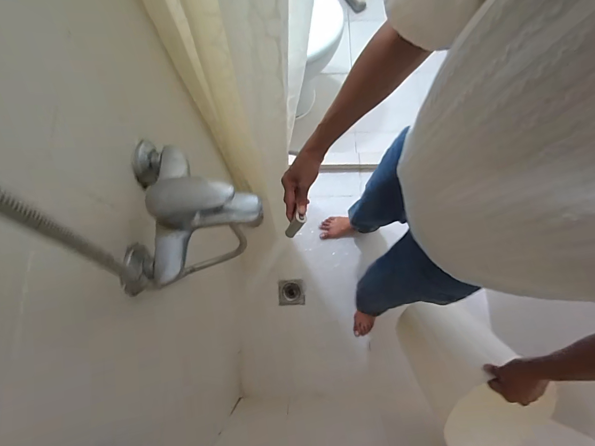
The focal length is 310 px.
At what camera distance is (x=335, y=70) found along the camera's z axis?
1.41 m

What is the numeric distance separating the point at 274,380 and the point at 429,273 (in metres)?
0.72

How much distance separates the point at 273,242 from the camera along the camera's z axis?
122.6 cm

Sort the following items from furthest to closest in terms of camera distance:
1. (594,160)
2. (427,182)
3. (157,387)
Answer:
(157,387), (427,182), (594,160)

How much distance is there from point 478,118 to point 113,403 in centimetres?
108.5

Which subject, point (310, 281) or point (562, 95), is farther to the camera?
point (310, 281)

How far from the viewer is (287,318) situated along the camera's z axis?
1.20 meters

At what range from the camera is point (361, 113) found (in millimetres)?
473

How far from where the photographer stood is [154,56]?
0.52 m

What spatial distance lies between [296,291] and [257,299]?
0.514 ft

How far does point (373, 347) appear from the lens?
3.911 ft

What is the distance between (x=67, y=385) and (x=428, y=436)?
955 millimetres

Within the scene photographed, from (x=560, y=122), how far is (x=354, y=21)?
157.5 centimetres

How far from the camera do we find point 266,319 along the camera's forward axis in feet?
3.87

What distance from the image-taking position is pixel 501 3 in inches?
8.02

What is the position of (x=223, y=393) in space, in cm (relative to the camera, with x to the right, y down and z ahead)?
(-23.9, 55.0, 101.0)

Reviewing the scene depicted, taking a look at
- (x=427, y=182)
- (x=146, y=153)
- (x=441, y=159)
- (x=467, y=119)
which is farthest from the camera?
(x=146, y=153)

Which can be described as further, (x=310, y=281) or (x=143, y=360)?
(x=310, y=281)

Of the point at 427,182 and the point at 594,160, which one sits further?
the point at 427,182

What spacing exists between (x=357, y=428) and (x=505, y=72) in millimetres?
906

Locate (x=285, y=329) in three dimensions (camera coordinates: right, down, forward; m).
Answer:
(-0.045, 0.402, 1.182)

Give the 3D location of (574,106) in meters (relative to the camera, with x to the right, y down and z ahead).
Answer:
(0.176, -0.074, 0.199)

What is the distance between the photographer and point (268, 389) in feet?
3.45
